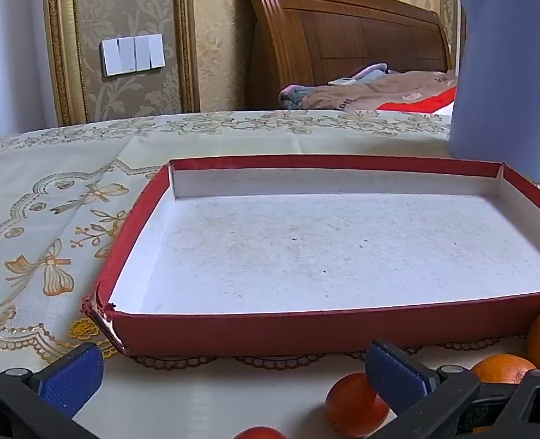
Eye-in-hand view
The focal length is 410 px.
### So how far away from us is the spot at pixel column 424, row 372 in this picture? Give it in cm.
approximately 10.1cm

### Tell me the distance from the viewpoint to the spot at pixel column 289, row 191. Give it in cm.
approximately 34.7cm

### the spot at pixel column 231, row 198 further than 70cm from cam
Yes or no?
no

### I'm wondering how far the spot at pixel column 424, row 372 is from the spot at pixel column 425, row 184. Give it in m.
approximately 0.281m

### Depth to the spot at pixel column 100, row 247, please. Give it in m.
approximately 0.274m

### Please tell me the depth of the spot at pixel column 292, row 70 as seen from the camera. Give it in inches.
approximately 48.5in

